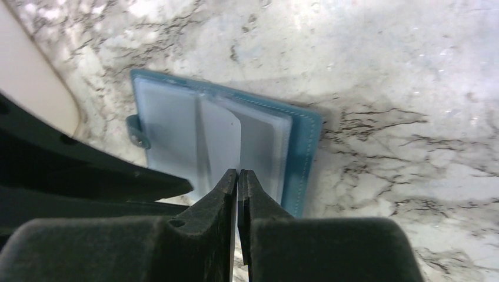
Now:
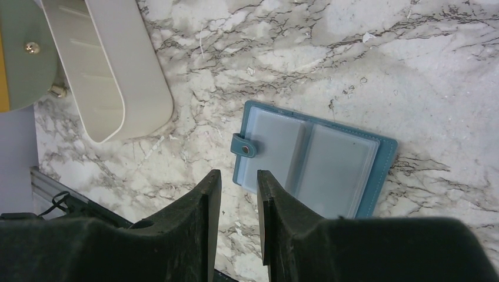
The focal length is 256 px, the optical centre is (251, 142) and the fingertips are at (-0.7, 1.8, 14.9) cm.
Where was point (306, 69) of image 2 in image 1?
[187, 9]
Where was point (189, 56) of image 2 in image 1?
[63, 33]
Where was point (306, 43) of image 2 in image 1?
out of view
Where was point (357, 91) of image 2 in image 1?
[261, 23]
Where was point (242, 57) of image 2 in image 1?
[114, 16]
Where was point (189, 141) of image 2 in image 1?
[107, 143]
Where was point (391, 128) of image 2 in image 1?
[323, 70]
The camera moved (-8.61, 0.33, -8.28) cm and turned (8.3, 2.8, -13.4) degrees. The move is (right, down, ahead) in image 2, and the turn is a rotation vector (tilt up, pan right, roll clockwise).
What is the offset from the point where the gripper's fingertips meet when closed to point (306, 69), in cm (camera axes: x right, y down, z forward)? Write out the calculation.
In image 1: (187, 9)
Lens distortion: small
Without the rotation = (187, 9) rotated by (-8.3, -2.8, 13.4) degrees = (205, 40)
Shift in x = 205 - 306 = -101 px
Pixels from centre = 205 - 251 = -46 px
Depth = (focal length × move right - pixels from centre × move ahead) / shift = (256 × (-8.61) - (-46) × (-8.28)) / (-101) = (-2204.16 - 380.88) / (-101) = -2585.04 / (-101) = 25.6 cm
Right of the camera = (x - centre x) × depth / focal length = (306 - 251) × 25.6 / 256 = 5.5 cm
Down from the camera = (y - centre y) × depth / focal length = (69 - 142) × 25.6 / 256 = -7.3 cm
Offset = (right, down, depth) - fingertips = (5.5, -7.3, 25.6) - (-0.7, 1.8, 14.9) = (6.2, -9.1, 10.7) cm
Would closing now pinch that exact spot? no
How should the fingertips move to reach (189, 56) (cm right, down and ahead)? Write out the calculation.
In image 1: (63, 33)
Lens distortion: small
Without the rotation = (63, 33) rotated by (-8.3, -2.8, 13.4) degrees = (81, 31)
Shift in x = 81 - 189 = -108 px
Pixels from centre = 81 - 251 = -170 px
Depth = (focal length × move right - pixels from centre × move ahead) / shift = (256 × (-8.61) - (-170) × (-8.28)) / (-108) = (-2204.16 - 1407.6) / (-108) = -3611.76 / (-108) = 33.4 cm
Right of the camera ≈ -8.2 cm
Down from the camera ≈ -11.4 cm
Offset = (right, down, depth) - fingertips = (-8.2, -11.4, 33.4) - (-0.7, 1.8, 14.9) = (-7.5, -13.2, 18.5) cm
Would closing now pinch that exact spot? no
